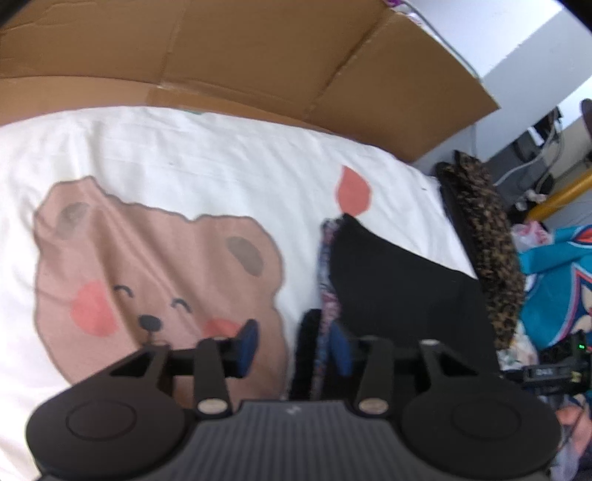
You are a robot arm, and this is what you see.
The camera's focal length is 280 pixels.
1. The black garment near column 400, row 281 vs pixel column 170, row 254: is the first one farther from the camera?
Yes
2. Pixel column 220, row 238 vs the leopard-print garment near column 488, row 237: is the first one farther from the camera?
No
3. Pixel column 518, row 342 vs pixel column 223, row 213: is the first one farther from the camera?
Yes
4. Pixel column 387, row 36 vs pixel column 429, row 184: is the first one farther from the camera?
No
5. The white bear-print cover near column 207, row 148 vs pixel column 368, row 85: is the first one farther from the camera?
No
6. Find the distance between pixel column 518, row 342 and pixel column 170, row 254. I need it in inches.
23.4 inches
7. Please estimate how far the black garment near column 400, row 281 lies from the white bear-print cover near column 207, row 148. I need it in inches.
8.5 inches
